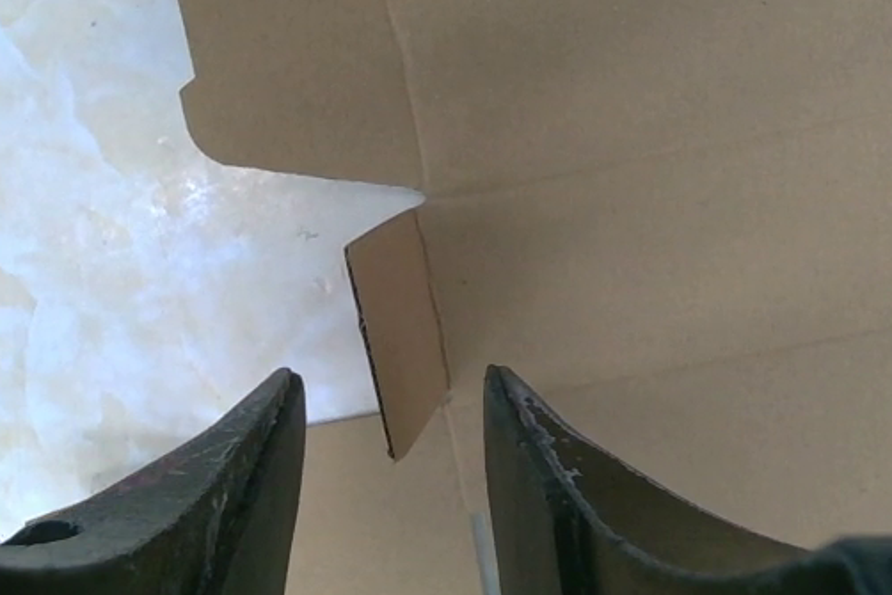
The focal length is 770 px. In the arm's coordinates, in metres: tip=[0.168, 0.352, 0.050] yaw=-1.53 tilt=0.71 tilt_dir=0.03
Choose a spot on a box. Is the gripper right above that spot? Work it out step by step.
Box: pixel (750, 82)
Where the gripper would land: (394, 381)
Error right in the picture ≈ 0.080 m
Error up in the picture ≈ 0.061 m
Picture right, in the arm's axes = (cos(yaw), sin(yaw)) = (cos(-1.53), sin(-1.53)) = (0.041, -0.999)
Picture up, in the arm's axes = (-sin(yaw), cos(yaw)) = (0.999, 0.041)
Move = error right × picture right + error up × picture up = 0.080 × (0.041, -0.999) + 0.061 × (0.999, 0.041) = (0.064, -0.077) m
Goal = tip + move = (0.168, 0.352) + (0.064, -0.077) = (0.232, 0.275) m
Distance to move = √(0.064² + (-0.077)²) = 0.100 m
Lined up (within 0.02 m)? 0.100 ≥ 0.02, so no
